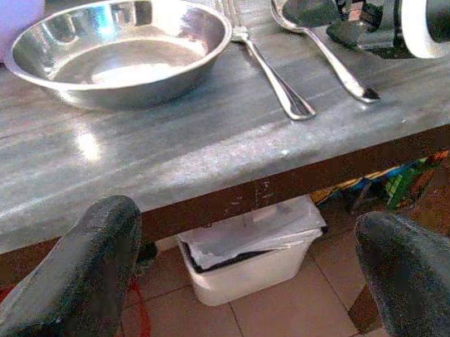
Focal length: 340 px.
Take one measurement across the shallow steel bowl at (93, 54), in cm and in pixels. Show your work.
True span ≈ 14.2 cm
Edge pixels: (7, 54), (218, 54)
Span in the image = 218 - 7 = 211 px
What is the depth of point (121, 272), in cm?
8.3
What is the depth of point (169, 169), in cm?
18.4
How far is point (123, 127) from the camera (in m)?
0.211
